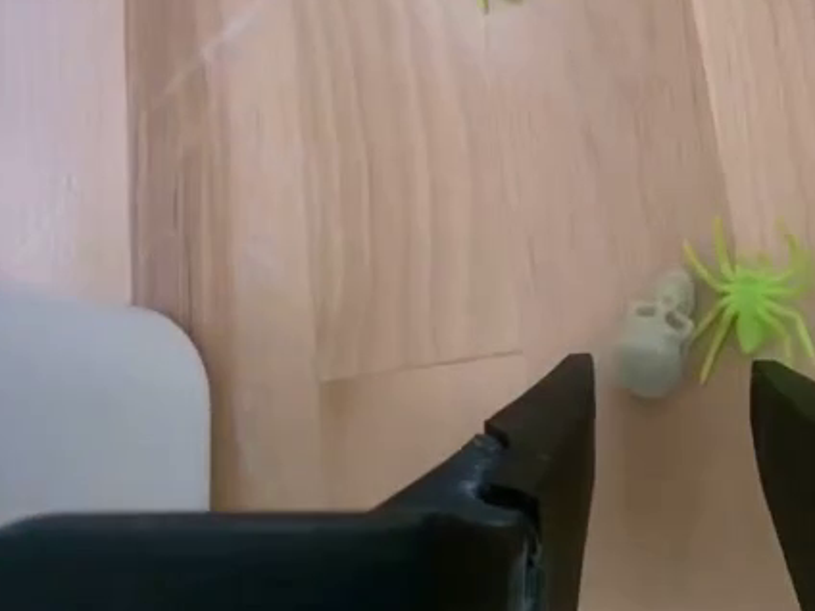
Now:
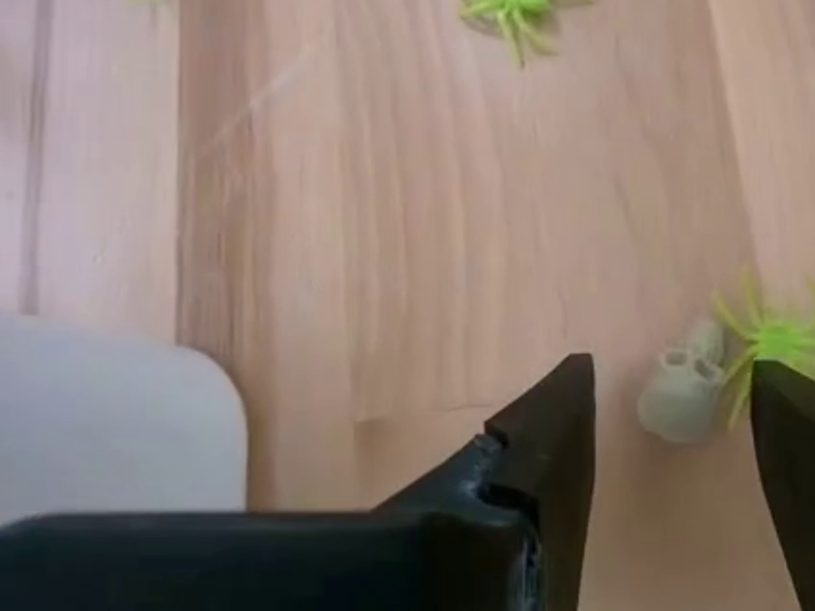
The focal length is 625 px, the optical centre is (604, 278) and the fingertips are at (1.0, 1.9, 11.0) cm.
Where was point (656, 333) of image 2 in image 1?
[626, 285]
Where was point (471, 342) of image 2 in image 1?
[439, 300]
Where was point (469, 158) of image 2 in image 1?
[433, 109]
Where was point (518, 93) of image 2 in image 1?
[482, 40]
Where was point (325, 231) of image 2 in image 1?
[285, 187]
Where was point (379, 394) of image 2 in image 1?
[345, 354]
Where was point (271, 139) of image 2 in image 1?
[226, 88]
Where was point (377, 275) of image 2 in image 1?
[340, 234]
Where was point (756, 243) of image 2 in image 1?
[728, 192]
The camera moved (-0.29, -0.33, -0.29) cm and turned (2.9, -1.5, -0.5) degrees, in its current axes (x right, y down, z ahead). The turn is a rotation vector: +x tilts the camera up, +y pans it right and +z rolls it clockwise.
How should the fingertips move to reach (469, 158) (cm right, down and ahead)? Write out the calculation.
Match in image 1: (433, 109)
Lens distortion: small
Without the rotation = (433, 109) rotated by (-2.9, 1.5, 0.5) degrees = (454, 142)
Disparity in y = 142 − 158 = -16 px
Pixels from centre = 142 − 278 = -136 px
Depth = (focal length × move down − pixels from centre × move ahead) ÷ disparity = (625 × (-0.33) − (-136) × (-0.29)) ÷ (-16) = (-206.25 − 39.44) ÷ (-16) = -245.69 ÷ (-16) = 15.4 cm
Right of the camera = (x − centre x) × depth ÷ focal length = (469 − 604) × 15.4 ÷ 625 = -3.3 cm
Down from the camera = (y − centre y) × depth ÷ focal length = (158 − 278) × 15.4 ÷ 625 = -3.0 cm
From the fingertips = (right, down, depth) − fingertips = (-3.3, -3.0, 15.4) − (1.0, 1.9, 11.0) = (-4.3, -4.9, 4.4) cm
Would closing now pinch that exact spot? no
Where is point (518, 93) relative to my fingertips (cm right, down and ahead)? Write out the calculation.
Match in image 1: (482, 40)
Lens distortion: small
Without the rotation = (482, 40) rotated by (-2.9, 1.5, 0.5) degrees = (503, 76)
Disparity in y = 76 − 93 = -17 px
Pixels from centre = 76 − 278 = -202 px
Depth = (focal length × move down − pixels from centre × move ahead) ÷ disparity = (625 × (-0.33) − (-202) × (-0.29)) ÷ (-17) = (-206.25 − 58.58) ÷ (-17) = -264.83 ÷ (-17) = 15.6 cm
Right of the camera = (x − centre x) × depth ÷ focal length = (518 − 604) × 15.6 ÷ 625 = -2.1 cm
Down from the camera = (y − centre y) × depth ÷ focal length = (93 − 278) × 15.6 ÷ 625 = -4.6 cm
From the fingertips = (right, down, depth) − fingertips = (-2.1, -4.6, 15.6) − (1.0, 1.9, 11.0) = (-3.1, -6.5, 4.6) cm
Would closing now pinch that exact spot? no
